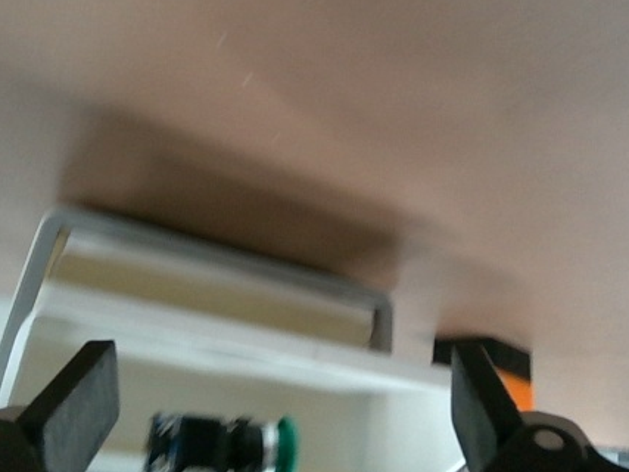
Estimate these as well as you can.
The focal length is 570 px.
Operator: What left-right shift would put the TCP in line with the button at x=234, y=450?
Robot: left 1.5 inches
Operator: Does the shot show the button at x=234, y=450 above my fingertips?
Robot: no
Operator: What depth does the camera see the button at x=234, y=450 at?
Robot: 12.3 inches
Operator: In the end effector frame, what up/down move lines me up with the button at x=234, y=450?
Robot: down 4.4 inches
